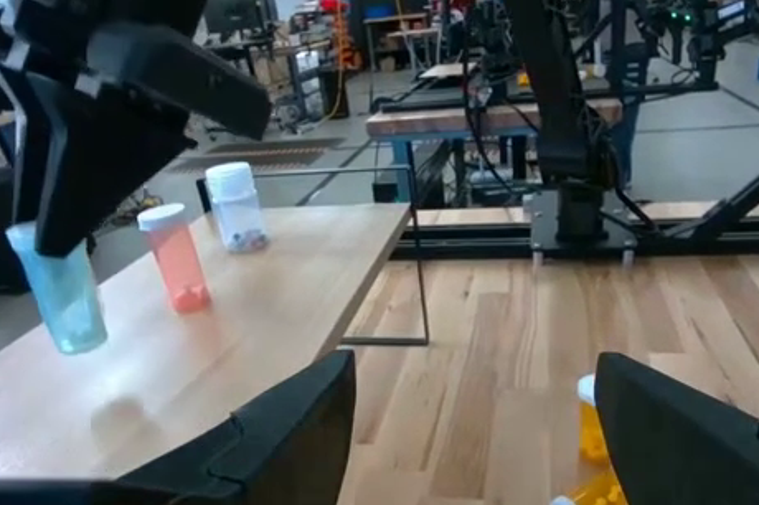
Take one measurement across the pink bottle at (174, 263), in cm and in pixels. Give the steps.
Real size: about 6.7 cm
Edge pixels: (158, 206), (188, 311)
Size in pixels = sqrt((188 - 158)^2 + (311 - 206)^2) = 109 px
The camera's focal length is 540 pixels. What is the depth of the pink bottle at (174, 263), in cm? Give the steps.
Depth = focal length * real size / size in pixels = 540 * 6.7 / 109 = 33.2 cm
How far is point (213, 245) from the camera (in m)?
0.43
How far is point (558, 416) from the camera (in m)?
0.43
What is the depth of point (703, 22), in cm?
155.4
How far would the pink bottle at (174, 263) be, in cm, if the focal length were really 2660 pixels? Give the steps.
Depth = focal length * real size / size in pixels = 2660 * 6.7 / 109 = 163.5 cm
